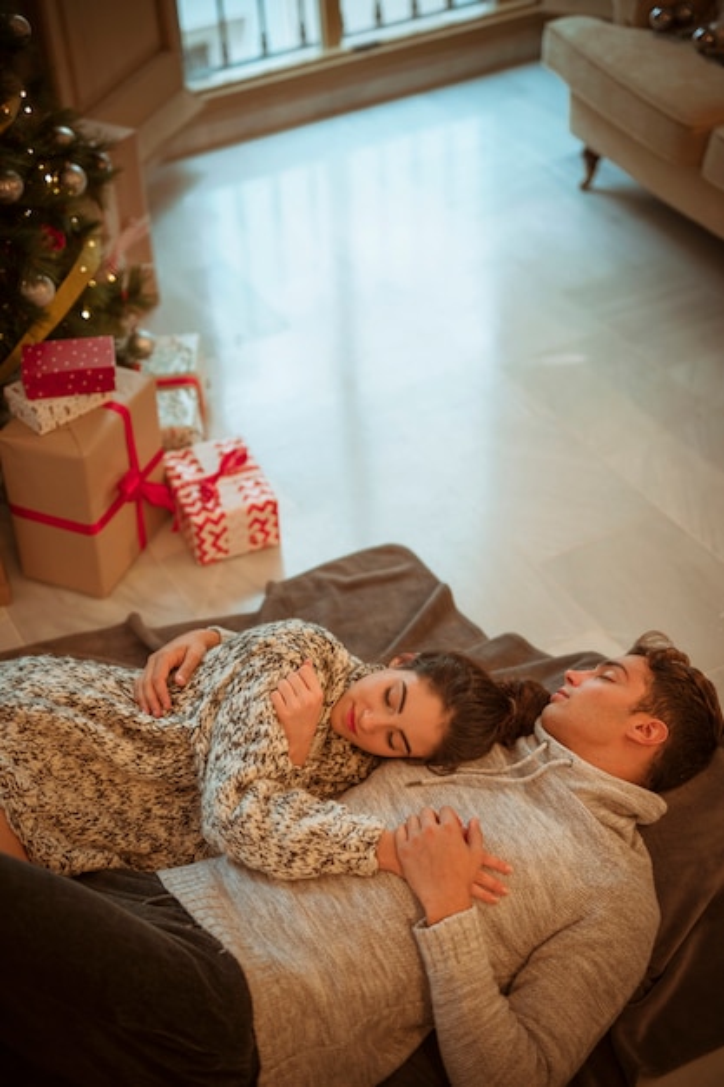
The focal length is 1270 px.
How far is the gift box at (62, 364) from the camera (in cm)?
249.6
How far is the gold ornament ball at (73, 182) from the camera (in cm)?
257.6
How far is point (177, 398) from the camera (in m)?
3.06
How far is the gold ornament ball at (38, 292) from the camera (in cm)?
249.8
